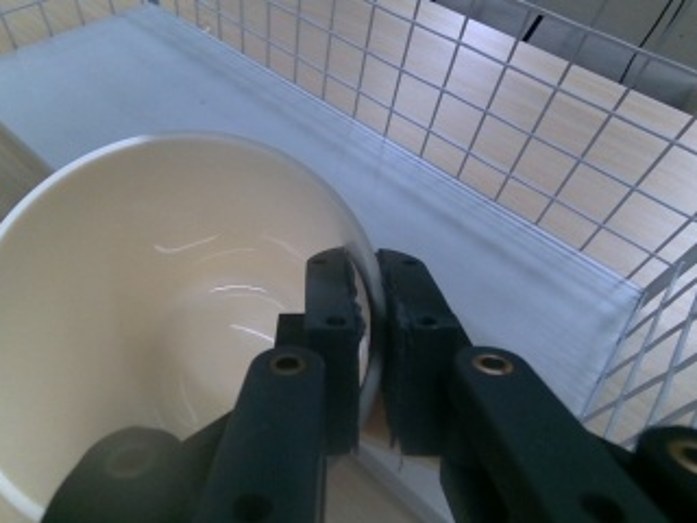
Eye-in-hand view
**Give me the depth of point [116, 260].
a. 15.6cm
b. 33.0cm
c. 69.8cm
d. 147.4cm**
a. 15.6cm

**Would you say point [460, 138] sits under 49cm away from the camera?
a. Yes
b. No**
a. Yes

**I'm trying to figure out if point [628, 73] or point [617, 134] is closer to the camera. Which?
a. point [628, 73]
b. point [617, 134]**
b. point [617, 134]

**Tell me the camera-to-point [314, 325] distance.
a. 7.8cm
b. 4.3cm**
a. 7.8cm

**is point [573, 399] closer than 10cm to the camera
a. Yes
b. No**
b. No

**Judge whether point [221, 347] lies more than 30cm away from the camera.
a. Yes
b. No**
b. No

